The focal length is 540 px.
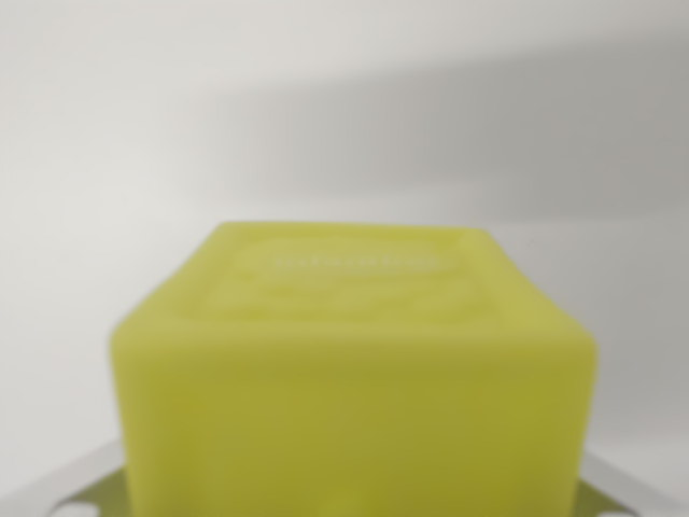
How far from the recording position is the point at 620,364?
10.14 inches

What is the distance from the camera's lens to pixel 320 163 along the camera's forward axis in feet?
0.752

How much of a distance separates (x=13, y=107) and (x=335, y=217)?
0.454 ft

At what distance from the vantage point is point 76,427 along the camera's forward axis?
0.880 feet

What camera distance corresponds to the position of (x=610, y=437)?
0.884 ft

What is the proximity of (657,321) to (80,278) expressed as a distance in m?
0.262

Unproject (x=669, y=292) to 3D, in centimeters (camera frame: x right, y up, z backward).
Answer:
(14.2, -1.4, -24.7)

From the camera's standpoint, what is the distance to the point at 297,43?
215 millimetres

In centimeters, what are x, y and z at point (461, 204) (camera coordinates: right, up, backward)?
(4.7, 2.4, -23.5)

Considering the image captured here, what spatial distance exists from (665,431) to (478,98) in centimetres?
18.7

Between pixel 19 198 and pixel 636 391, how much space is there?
0.293m

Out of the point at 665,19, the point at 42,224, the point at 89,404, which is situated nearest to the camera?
the point at 665,19

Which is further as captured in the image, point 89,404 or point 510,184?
point 89,404

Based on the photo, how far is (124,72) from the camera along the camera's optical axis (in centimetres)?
21.9

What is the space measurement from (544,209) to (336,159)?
3.61 inches

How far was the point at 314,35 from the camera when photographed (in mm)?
214

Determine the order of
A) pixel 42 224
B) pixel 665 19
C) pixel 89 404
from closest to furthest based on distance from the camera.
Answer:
pixel 665 19 < pixel 42 224 < pixel 89 404

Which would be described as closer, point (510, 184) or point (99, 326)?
point (510, 184)

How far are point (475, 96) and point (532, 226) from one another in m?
0.061

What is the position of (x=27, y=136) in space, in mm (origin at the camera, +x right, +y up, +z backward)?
(-135, 51, -227)

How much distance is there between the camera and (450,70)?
21.8cm

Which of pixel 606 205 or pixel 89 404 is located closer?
pixel 606 205

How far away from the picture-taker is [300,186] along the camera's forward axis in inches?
9.15
